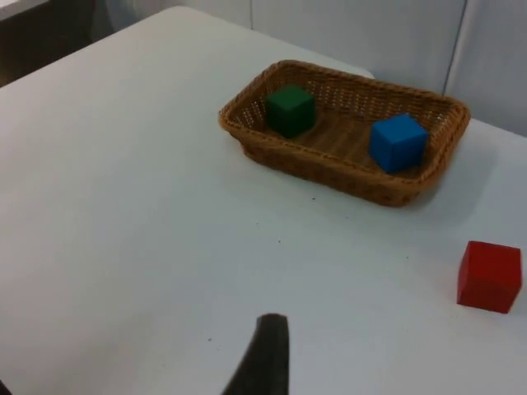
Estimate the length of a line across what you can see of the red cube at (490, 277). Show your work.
True size ≈ 6.5 cm
Edges: (484, 308), (497, 244)
Size in pixels = √((497 - 484)² + (308 - 244)²) = 65 px
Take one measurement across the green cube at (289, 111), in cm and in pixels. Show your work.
True size ≈ 6.8 cm
Edges: (266, 111), (314, 111)
Size in pixels = 314 - 266 = 48 px
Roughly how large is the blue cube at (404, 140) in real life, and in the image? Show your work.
True size ≈ 7.7 cm
Edges: (369, 152), (427, 134)
Size in pixels = √((427 - 369)² + (152 - 134)²) = 61 px
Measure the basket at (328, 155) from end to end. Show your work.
True size ≈ 29.3 cm
Edges: (234, 97), (448, 161)
Size in pixels = √((448 - 234)² + (161 - 97)²) = 223 px
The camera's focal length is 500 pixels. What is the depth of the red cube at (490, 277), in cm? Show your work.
Distance from the camera = focal length · true size / size in pixels = 500 · 6.5 / 65 = 50.0 cm
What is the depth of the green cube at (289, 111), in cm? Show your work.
Distance from the camera = focal length · true size / size in pixels = 500 · 6.8 / 48 = 70.8 cm
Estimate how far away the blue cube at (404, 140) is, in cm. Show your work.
Distance from the camera = focal length · true size / size in pixels = 500 · 7.7 / 61 = 63.1 cm
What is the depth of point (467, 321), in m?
0.51
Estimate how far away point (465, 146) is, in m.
0.70
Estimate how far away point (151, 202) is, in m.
0.65
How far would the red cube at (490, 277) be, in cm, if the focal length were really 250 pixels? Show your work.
Distance from the camera = focal length · true size / size in pixels = 250 · 6.5 / 65 = 25.0 cm
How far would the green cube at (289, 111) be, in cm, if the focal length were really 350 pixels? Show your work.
Distance from the camera = focal length · true size / size in pixels = 350 · 6.8 / 48 = 49.6 cm
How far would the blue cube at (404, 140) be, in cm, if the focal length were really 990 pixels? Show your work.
Distance from the camera = focal length · true size / size in pixels = 990 · 7.7 / 61 = 125.0 cm
